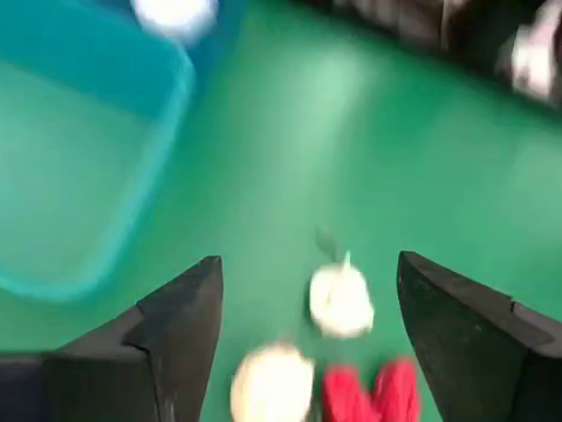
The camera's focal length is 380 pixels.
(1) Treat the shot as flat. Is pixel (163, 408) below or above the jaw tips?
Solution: In the shot, pixel (163, 408) is below the jaw tips.
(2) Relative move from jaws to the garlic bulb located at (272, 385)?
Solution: It's 7 mm left, 78 mm down and 36 mm forward.
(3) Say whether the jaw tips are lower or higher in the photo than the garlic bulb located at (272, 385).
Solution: The jaw tips are higher in the photo.
